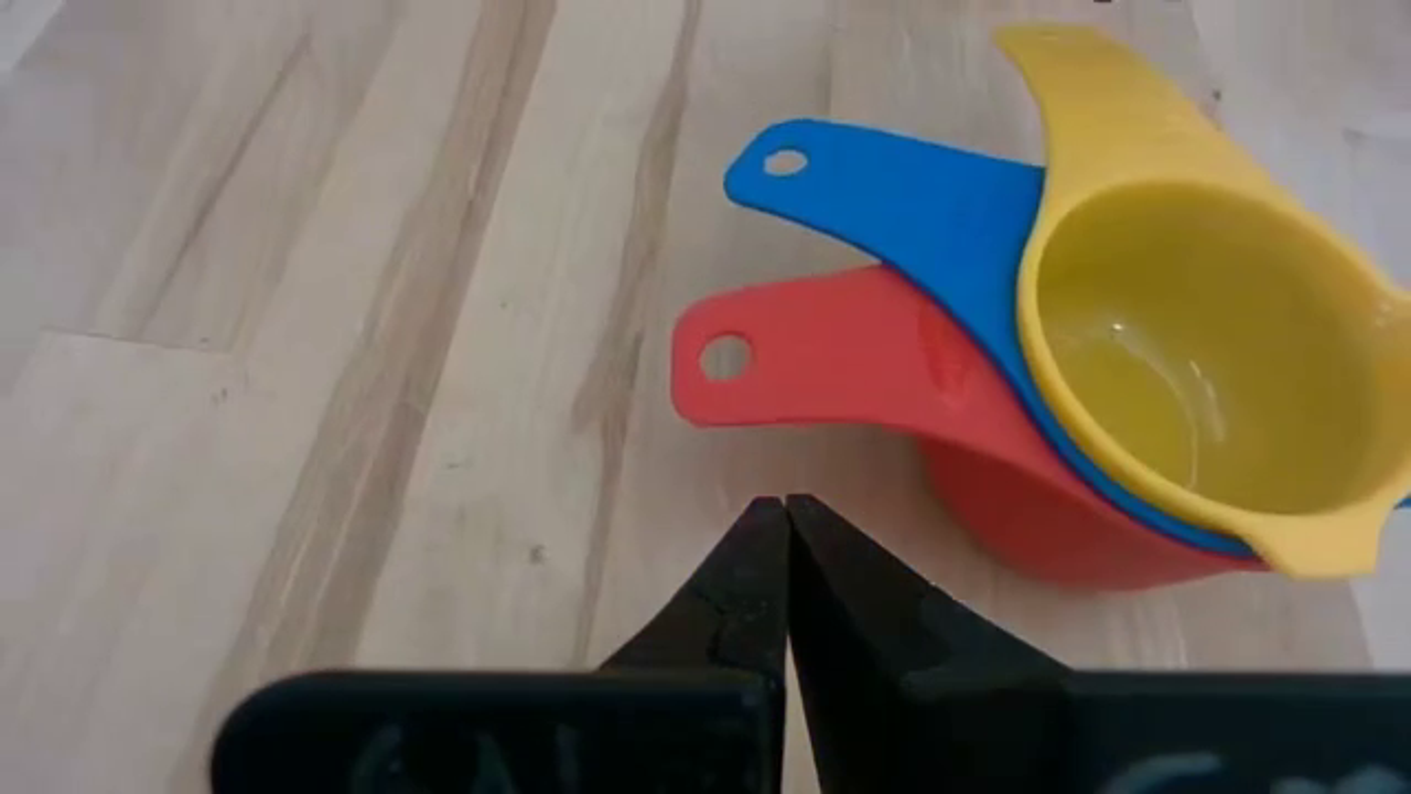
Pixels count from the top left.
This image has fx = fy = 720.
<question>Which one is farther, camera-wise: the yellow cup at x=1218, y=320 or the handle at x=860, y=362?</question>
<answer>the yellow cup</answer>
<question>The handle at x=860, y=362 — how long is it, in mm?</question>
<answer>around 60 mm</answer>
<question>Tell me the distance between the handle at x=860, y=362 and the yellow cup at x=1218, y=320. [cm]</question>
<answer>around 8.9 cm</answer>
